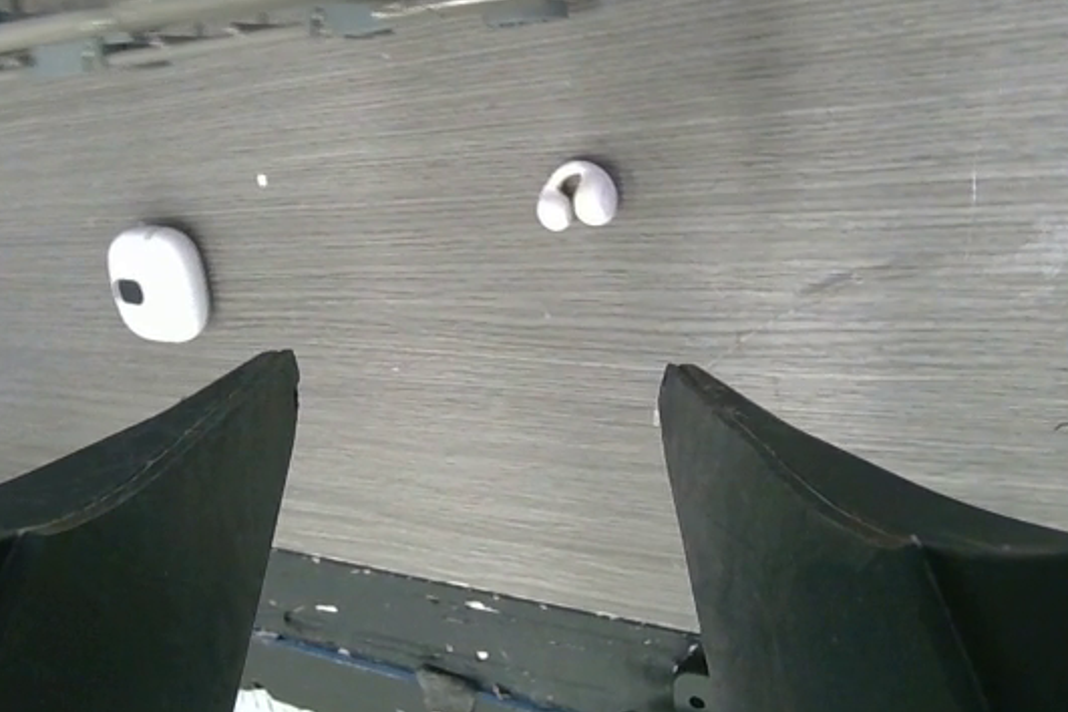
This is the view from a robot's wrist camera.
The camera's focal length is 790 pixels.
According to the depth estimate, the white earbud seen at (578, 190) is 0.27 metres from the camera.
